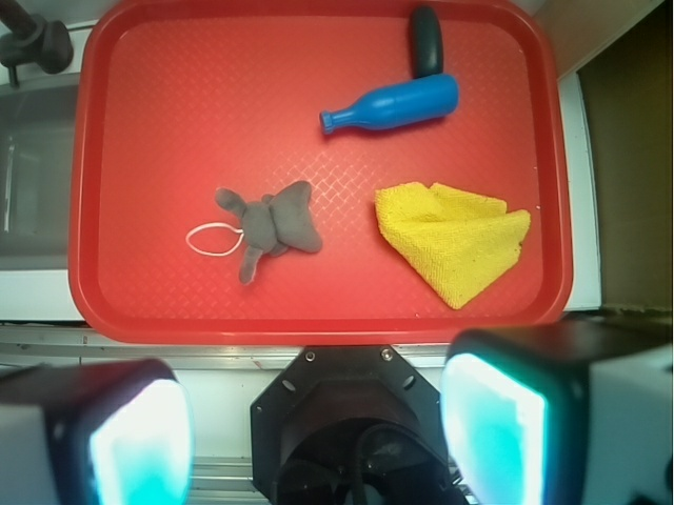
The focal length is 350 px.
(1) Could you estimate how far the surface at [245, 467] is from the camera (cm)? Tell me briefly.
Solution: The distance from the camera to the surface at [245, 467] is 28 centimetres.
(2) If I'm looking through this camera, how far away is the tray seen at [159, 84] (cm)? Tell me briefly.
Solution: The range from the camera to the tray seen at [159, 84] is 30 centimetres.
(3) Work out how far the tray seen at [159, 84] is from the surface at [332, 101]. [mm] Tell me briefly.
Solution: The straight-line distance between the tray seen at [159, 84] and the surface at [332, 101] is 153 millimetres.
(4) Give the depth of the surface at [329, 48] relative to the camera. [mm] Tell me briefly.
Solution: The surface at [329, 48] has a depth from the camera of 300 millimetres.
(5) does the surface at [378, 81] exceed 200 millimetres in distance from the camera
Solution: Yes.
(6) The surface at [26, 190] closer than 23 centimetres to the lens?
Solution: No.
